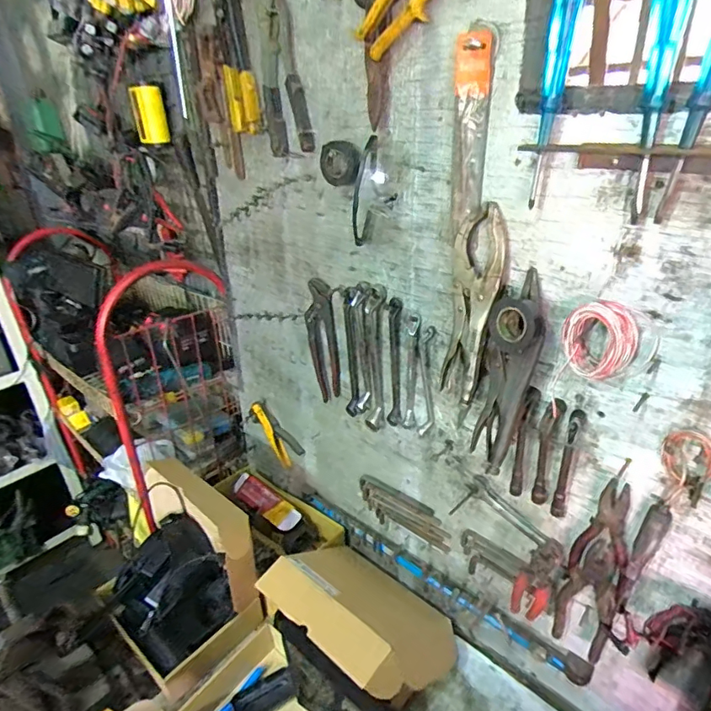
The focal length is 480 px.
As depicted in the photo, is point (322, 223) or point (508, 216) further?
point (322, 223)

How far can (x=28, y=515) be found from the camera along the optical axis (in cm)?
167.4

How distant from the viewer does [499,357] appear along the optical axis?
1.883ft

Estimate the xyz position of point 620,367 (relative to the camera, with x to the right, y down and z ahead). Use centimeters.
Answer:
(29.1, 1.3, 52.3)

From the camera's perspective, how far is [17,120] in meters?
1.429

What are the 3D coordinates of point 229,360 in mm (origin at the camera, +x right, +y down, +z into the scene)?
(-318, 14, 1203)

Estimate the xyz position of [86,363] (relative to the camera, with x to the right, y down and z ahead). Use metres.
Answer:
(-0.718, 0.021, 1.272)

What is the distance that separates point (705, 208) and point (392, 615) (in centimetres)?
82.5

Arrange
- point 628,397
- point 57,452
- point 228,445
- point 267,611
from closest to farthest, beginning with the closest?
point 628,397 < point 267,611 < point 228,445 < point 57,452

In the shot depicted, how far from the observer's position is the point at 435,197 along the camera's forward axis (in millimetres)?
621

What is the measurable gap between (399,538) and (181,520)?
0.483 metres

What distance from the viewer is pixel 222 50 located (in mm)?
750

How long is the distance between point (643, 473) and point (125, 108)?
3.791 ft

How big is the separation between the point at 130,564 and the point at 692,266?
1.097m

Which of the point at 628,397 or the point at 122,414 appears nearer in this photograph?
the point at 628,397

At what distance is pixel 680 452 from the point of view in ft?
1.713

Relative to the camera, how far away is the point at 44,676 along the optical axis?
816mm

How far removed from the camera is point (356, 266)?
0.766 m

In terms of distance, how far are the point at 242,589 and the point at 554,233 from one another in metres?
0.793

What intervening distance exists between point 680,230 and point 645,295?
70 millimetres

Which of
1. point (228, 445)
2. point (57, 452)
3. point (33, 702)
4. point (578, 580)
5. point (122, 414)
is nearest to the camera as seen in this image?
point (578, 580)

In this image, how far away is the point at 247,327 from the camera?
1.044 meters

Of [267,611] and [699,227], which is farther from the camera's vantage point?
[267,611]
